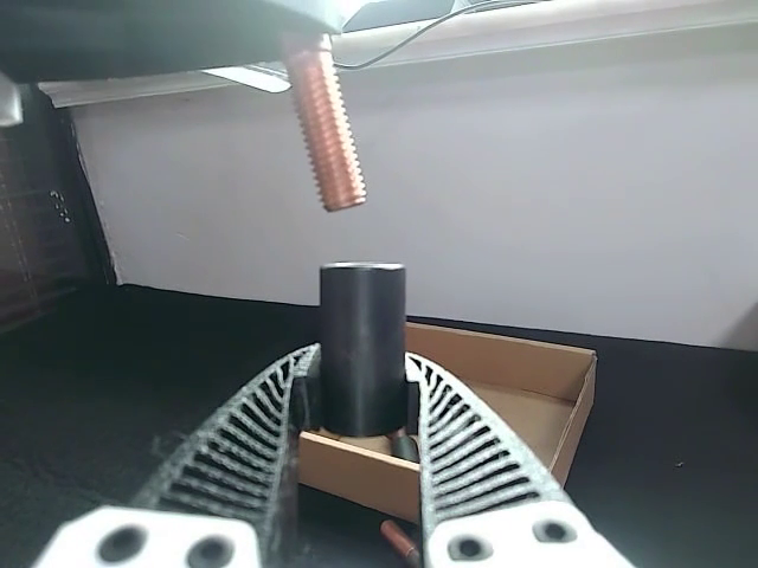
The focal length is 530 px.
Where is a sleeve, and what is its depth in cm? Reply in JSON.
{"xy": [363, 342], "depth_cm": 11.5}
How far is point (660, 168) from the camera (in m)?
0.428
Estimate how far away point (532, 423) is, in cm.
36.4
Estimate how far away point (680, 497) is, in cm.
29.5
